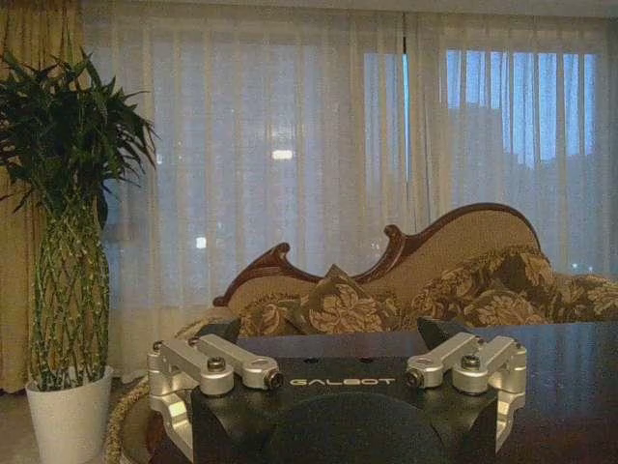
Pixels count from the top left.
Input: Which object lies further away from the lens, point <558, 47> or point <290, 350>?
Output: point <558, 47>
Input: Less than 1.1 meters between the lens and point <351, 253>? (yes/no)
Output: no
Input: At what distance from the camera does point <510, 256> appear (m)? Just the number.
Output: 1.74
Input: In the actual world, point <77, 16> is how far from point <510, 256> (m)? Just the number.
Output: 2.71
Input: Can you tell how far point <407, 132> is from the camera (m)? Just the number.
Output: 2.60
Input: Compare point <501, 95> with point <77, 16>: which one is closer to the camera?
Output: point <77, 16>
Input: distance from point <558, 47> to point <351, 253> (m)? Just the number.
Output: 2.07
